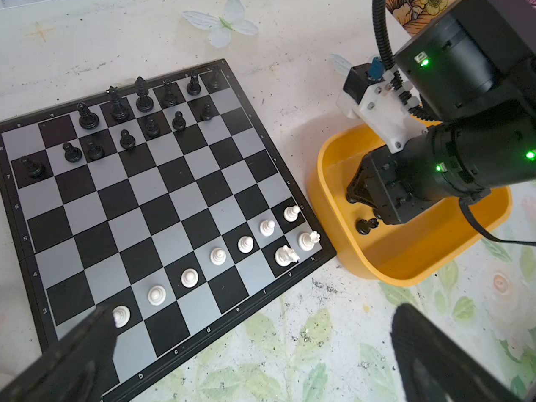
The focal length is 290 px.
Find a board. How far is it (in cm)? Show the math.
Pixel: (141, 188)
Opposite edges: (74, 102), (213, 340)
Apparent size = √((213 - 74)² + (340 - 102)²) = 276 px
True size ≈ 28.3 cm
Distance from the camera = focal length × true size / apparent size = 290 × 28.3 / 276 = 29.7 cm
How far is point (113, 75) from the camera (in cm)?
37.7
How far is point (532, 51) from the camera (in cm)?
16.1
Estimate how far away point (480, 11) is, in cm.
16.5
